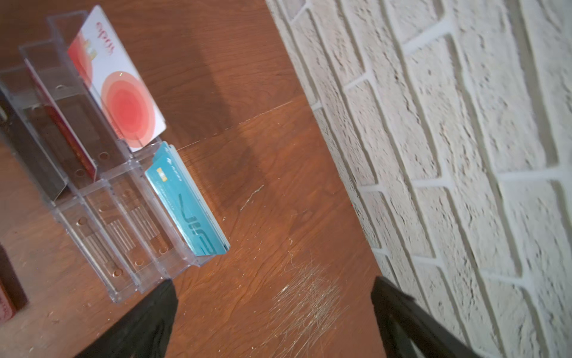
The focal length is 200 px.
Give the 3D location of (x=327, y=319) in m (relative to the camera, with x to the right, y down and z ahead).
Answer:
(0.094, 0.237, 0.350)

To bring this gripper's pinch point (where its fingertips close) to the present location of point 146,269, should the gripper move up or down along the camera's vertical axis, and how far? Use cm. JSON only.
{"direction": "down", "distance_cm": 5.1}

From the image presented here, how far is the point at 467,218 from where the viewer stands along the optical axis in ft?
0.92

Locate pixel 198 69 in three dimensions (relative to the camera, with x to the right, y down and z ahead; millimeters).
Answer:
(-107, -139, 284)

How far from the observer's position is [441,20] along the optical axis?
216mm

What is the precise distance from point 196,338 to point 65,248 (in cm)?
17.2

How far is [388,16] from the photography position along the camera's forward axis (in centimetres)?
24.9

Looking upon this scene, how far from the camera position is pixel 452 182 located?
0.27m

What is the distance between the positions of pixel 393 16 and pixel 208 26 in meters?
0.25

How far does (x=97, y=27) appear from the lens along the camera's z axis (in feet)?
0.48

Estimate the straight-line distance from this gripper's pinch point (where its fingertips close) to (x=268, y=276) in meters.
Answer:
0.23

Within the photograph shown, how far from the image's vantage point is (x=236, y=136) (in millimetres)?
302

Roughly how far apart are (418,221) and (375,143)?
0.467 ft

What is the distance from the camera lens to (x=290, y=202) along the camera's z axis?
1.106 feet

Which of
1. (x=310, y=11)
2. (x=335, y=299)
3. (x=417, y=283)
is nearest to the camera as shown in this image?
(x=310, y=11)

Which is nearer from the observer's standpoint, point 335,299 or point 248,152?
point 248,152

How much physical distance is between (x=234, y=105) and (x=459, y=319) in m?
0.52

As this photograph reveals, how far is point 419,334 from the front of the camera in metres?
0.07

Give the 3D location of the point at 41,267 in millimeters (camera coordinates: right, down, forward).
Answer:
(-222, 83, 191)

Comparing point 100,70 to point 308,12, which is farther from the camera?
point 308,12

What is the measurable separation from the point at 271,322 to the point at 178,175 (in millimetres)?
261

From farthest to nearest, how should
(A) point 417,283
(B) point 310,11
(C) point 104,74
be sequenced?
1. (A) point 417,283
2. (B) point 310,11
3. (C) point 104,74

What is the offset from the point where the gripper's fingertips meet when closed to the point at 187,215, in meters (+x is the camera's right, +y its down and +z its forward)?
(-0.072, -0.018, 0.076)

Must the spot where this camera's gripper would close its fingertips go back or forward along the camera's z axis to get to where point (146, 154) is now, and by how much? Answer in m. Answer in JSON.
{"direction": "forward", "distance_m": 0.077}

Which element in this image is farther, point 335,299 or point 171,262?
point 335,299

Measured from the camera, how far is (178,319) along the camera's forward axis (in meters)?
0.24

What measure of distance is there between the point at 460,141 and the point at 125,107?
1.182 ft
